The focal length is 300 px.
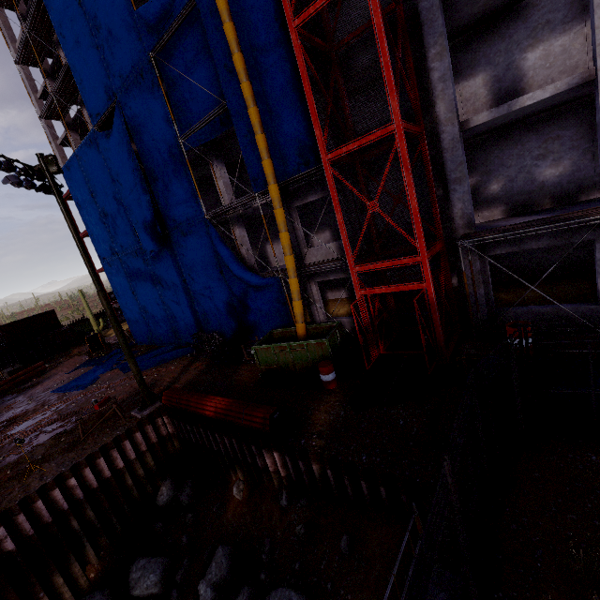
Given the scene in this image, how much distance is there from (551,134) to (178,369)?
21.2 meters

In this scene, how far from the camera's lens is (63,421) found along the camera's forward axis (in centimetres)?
1545

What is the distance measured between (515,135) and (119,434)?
67.7 feet

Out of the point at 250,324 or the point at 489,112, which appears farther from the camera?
the point at 250,324

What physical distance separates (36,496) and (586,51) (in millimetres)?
24742

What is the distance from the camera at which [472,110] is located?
1308 cm

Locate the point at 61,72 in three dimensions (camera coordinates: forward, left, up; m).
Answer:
(20.00, 15.91, 15.16)

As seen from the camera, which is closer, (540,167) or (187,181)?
(540,167)

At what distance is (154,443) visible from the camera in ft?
43.9

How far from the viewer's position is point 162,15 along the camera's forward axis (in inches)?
535

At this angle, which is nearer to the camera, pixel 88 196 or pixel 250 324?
pixel 250 324

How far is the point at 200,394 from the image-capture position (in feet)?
40.1

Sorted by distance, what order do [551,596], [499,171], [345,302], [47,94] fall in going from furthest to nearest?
[47,94] → [345,302] → [499,171] → [551,596]

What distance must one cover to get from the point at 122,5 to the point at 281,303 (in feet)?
54.3

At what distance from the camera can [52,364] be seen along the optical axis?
3008cm

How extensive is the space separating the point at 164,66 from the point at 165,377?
53.9 ft

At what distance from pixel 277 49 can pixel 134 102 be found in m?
10.2

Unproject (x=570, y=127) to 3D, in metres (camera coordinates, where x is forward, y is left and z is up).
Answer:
(11.58, -10.44, 6.64)

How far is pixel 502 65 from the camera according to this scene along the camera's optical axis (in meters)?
12.0

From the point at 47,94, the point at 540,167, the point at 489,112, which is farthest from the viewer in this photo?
the point at 47,94

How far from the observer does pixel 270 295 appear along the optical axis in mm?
15477

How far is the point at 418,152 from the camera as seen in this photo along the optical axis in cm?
1092

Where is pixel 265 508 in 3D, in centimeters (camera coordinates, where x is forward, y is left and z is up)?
(993, 113, -690)
